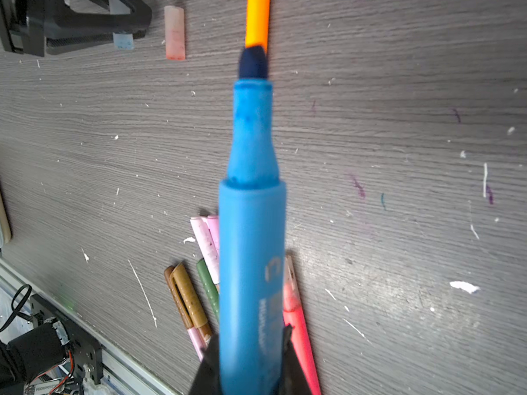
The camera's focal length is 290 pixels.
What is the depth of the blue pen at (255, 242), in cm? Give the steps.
Real span ≈ 1.2 cm
Opposite edges: (223, 242), (284, 242)
Span in pixels = 284 - 223 = 61 px
Distance = focal length × real span / span in pixels = 290 × 1.2 / 61 = 5.7 cm
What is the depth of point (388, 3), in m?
0.162
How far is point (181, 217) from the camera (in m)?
0.281
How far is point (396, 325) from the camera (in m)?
0.187
